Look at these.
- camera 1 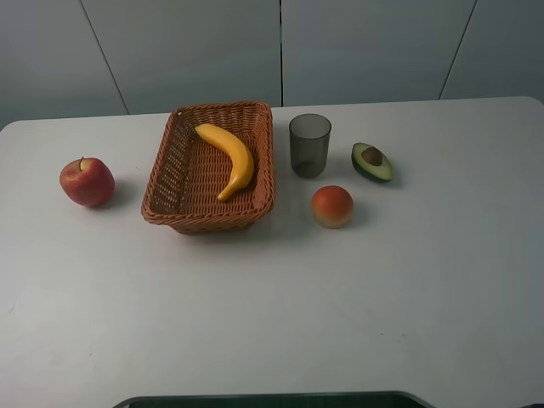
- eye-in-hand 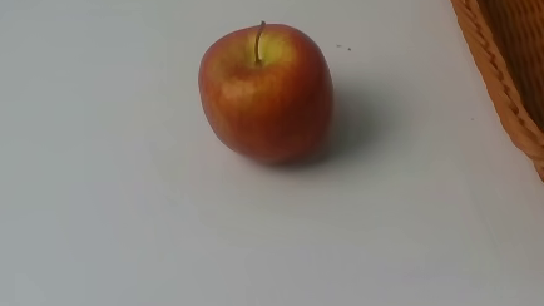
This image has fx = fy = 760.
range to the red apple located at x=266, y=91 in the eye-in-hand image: 0.41 m
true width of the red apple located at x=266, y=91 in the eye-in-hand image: 0.07 m
